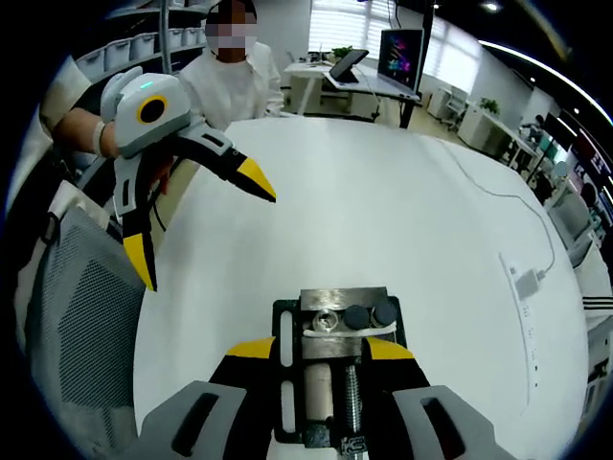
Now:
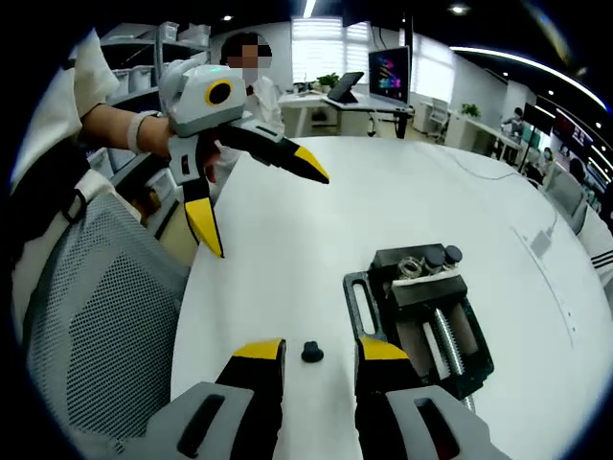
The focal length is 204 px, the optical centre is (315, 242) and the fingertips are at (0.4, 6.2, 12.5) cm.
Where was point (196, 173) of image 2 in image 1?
[133, 204]
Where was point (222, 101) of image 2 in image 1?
[157, 118]
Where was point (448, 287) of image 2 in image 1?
[364, 349]
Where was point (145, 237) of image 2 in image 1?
[110, 243]
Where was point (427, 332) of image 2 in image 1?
[335, 383]
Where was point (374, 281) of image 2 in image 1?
[297, 317]
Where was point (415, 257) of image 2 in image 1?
[340, 307]
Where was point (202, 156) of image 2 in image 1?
[149, 174]
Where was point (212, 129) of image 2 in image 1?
[156, 144]
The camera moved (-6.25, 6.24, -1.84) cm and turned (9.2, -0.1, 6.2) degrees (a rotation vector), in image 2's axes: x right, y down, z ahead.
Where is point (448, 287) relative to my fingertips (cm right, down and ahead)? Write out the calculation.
Same point in image 1: (364, 349)
Lens distortion: large, but it has little effect on this depth
Without the rotation = (364, 349) rotated by (-9.2, 0.1, -6.2) degrees = (384, 388)
Shift in y = 388 - 287 = 101 px
Pixels from centre = 388 - 242 = 146 px
Depth = (focal length · move down - pixels from centre · move ahead) / shift = (204 · 6.24 - 146 · (-1.84)) / 101 = (1272.96 - (-268.64)) / 101 = 1541.6 / 101 = 15.3 cm
Right of the camera ≈ 12.1 cm
Down from the camera ≈ 4.1 cm
Offset = (right, down, depth) - fingertips = (12.1, 4.1, 15.3) - (0.4, 6.2, 12.5) = (11.7, -2.1, 2.8) cm
Would closing now pinch that exact spot? no
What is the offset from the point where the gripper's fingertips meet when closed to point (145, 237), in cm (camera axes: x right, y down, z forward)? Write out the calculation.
Same point in image 1: (110, 243)
Lens distortion: too large to triangulate
Estimated depth ≈ 17.7 cm
Right of the camera ≈ -20.0 cm
Down from the camera ≈ -0.7 cm
Offset = (right, down, depth) - fingertips = (-20.0, -0.7, 17.7) - (0.4, 6.2, 12.5) = (-20.4, -6.9, 5.2) cm
Would closing now pinch that exact spot? no
